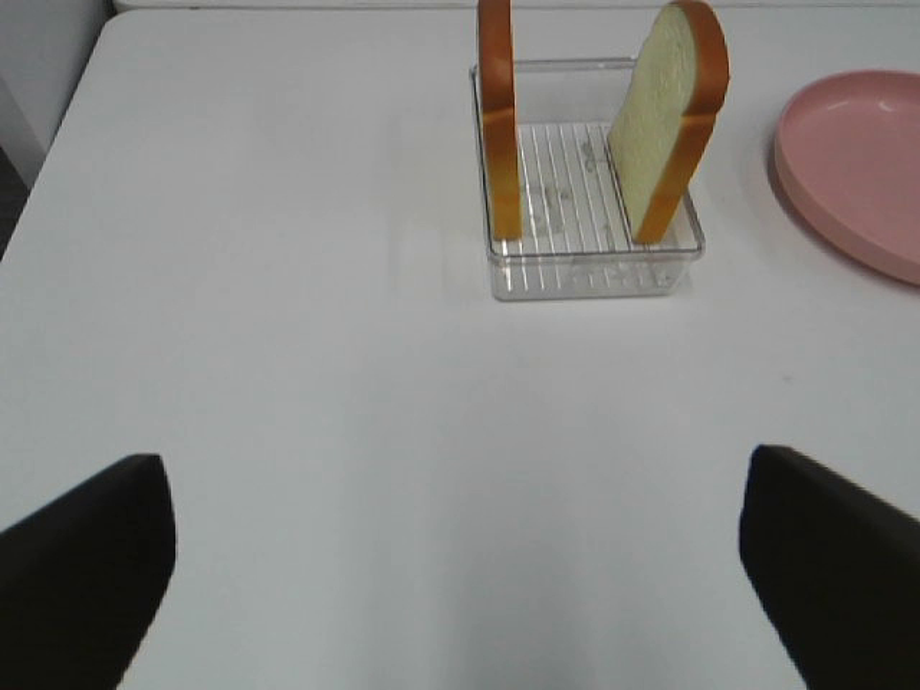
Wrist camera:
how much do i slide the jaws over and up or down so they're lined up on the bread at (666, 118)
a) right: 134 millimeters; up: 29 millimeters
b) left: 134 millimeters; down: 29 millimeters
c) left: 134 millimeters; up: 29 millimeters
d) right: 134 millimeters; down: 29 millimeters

a

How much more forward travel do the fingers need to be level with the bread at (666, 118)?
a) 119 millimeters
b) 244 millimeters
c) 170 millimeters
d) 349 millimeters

d

